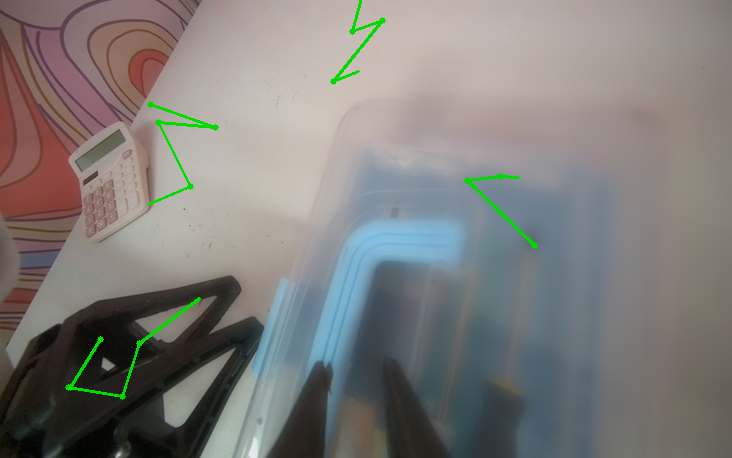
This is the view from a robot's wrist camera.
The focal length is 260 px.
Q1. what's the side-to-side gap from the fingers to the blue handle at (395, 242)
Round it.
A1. right by 1 in

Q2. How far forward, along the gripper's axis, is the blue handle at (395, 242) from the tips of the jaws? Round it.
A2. approx. 2 in

